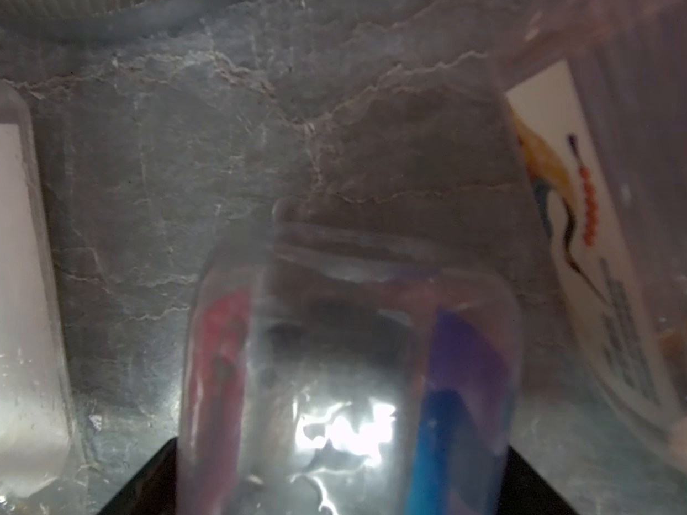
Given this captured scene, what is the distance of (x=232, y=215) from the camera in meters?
0.116

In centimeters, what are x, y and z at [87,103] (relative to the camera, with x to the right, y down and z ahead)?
(-8.0, -4.5, 11.1)

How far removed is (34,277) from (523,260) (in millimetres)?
158

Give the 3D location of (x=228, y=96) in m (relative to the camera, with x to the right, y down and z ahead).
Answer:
(-0.035, -0.046, 0.111)

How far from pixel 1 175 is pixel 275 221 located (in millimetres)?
89

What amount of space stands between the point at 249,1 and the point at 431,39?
0.054 meters

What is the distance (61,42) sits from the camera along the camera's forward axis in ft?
0.358

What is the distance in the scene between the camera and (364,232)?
0.116 meters

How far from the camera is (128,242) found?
4.63 inches

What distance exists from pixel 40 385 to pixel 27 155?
0.072 metres

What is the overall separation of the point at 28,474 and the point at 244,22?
0.162 metres

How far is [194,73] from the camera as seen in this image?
110mm

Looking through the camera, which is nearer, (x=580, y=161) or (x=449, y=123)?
(x=580, y=161)

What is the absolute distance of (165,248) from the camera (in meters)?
0.118

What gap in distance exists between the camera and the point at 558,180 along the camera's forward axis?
0.086 m

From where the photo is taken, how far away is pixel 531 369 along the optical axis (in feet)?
0.401

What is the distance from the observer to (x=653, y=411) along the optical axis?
8.7 centimetres

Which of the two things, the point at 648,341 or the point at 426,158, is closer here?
the point at 648,341

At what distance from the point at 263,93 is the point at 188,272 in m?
0.058

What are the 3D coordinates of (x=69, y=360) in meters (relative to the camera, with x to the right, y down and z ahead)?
(-0.093, 0.033, 0.124)

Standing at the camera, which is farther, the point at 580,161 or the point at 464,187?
the point at 464,187
